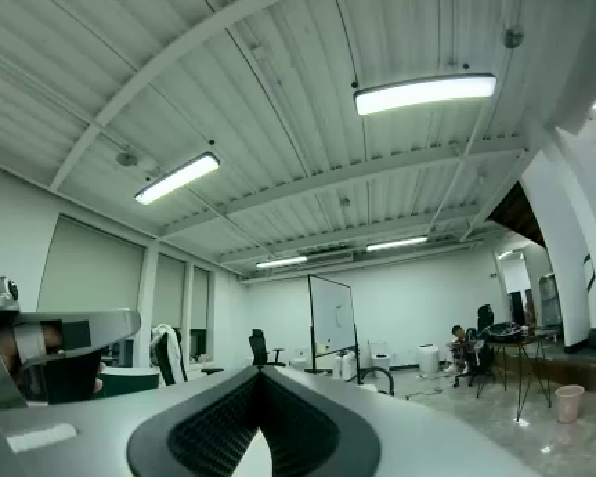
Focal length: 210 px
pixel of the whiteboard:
x=332, y=317
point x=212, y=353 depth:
381 cm.
